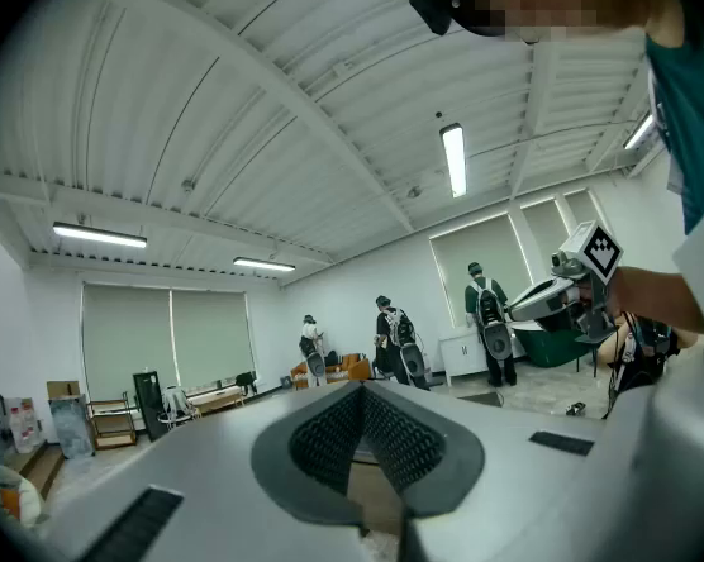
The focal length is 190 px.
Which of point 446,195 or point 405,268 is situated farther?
point 405,268

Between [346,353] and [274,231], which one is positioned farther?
[346,353]

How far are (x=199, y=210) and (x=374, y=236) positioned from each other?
3202mm

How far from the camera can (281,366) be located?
16.400ft

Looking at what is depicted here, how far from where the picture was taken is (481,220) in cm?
326.5

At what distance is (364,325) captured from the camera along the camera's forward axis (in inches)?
167.30

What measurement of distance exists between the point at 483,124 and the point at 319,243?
3379 millimetres

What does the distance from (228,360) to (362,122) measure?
515.1 centimetres

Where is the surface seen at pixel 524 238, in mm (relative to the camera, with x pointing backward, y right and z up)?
(-2797, 3274, 836)

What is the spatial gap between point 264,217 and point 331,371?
334.6cm

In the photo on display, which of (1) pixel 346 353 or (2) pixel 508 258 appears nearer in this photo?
(2) pixel 508 258

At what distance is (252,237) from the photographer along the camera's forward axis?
291.3 centimetres

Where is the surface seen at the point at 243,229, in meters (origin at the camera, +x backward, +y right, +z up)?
(-2.788, -1.710, 0.808)

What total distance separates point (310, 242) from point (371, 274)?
4.925ft

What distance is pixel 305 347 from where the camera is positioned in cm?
381.4

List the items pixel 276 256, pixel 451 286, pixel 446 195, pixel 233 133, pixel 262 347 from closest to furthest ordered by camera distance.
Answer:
pixel 233 133 < pixel 446 195 < pixel 451 286 < pixel 276 256 < pixel 262 347

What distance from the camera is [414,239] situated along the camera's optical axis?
3899 mm

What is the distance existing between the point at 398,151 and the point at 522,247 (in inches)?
117.26

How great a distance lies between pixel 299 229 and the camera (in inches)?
126.64

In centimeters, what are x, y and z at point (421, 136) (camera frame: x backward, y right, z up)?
(-171.7, 72.3, 159.1)

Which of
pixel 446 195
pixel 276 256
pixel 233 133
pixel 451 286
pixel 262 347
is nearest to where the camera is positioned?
pixel 233 133

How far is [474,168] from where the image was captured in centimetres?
231.4

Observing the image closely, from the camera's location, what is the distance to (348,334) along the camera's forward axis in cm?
442.0
